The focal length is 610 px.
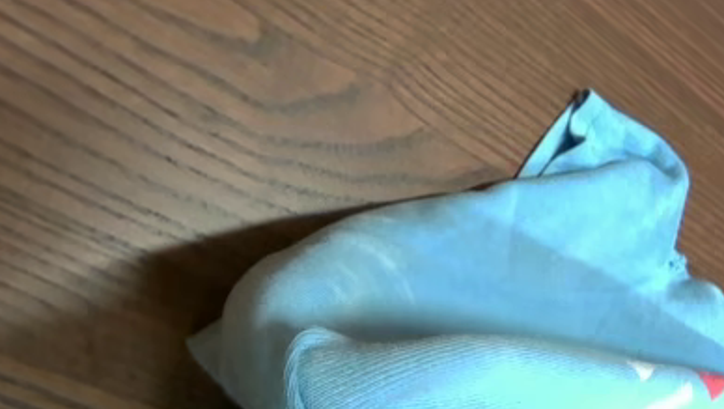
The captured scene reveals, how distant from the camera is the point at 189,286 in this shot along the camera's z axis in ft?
0.583

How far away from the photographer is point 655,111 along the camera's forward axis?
0.917ft

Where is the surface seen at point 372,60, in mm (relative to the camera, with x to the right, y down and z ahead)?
(3, -50, 214)

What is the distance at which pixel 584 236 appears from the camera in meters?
0.249

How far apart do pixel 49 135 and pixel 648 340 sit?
24.3 centimetres

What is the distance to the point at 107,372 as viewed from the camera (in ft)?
0.541

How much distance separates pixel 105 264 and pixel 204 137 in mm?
48

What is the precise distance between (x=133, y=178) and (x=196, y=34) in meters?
0.049

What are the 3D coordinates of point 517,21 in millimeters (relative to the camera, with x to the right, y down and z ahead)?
(61, -72, 246)

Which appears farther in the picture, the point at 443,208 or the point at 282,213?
the point at 443,208

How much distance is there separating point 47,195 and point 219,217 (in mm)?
48

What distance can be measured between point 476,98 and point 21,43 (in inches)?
6.07

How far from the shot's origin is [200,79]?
18.5 centimetres

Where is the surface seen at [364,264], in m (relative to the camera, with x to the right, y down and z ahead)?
(0.001, 0.020, 0.200)

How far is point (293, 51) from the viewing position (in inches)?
7.88

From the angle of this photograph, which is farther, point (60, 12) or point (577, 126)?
point (577, 126)

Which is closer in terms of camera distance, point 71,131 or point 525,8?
point 71,131

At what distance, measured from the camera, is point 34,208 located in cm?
16.0

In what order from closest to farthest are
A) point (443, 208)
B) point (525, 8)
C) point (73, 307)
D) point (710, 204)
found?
point (73, 307), point (443, 208), point (525, 8), point (710, 204)

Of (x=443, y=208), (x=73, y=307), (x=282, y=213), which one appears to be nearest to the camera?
(x=73, y=307)

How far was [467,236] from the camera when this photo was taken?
0.223 m

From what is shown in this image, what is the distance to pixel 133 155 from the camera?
0.570 ft
